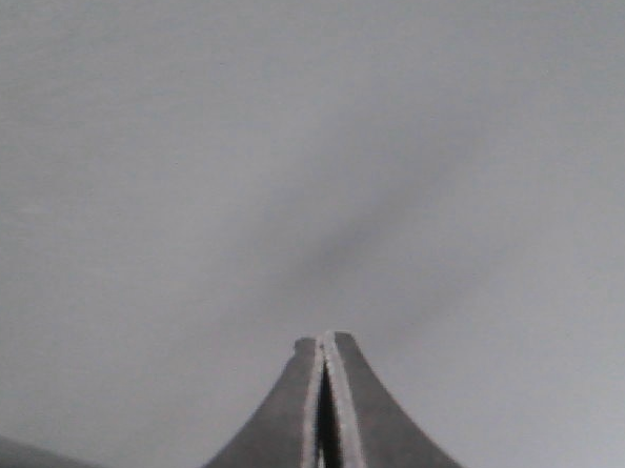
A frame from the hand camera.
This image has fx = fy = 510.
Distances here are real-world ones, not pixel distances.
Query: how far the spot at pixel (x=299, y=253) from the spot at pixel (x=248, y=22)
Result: 10.6 centimetres
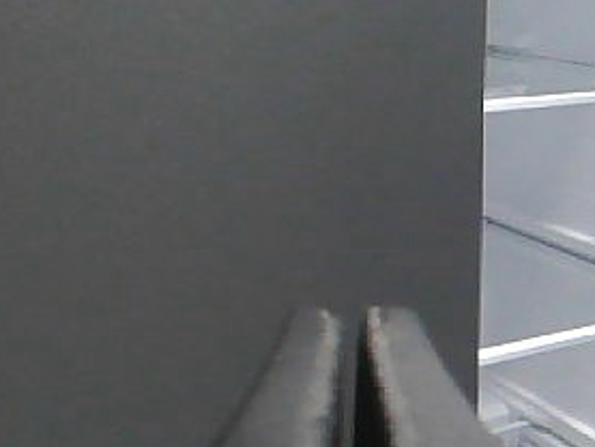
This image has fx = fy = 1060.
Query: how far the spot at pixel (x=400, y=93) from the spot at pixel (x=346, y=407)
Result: 67.2 centimetres
